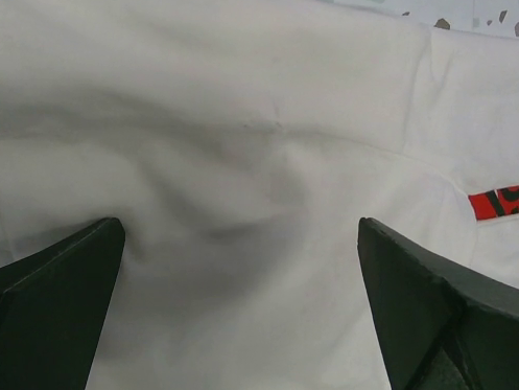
Question: How far should I advance the hand so its fingertips are level with the white cloth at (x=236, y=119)?
Answer: 4.4cm.

